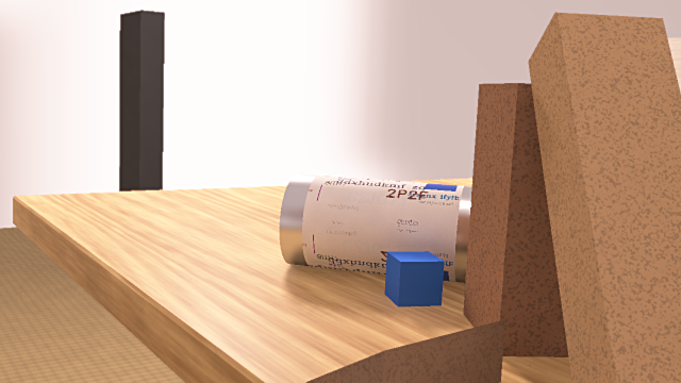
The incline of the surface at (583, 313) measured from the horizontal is 90 degrees.
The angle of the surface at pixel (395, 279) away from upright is 0 degrees.
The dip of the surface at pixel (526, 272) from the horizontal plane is 90 degrees.
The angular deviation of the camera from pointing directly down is 82 degrees.
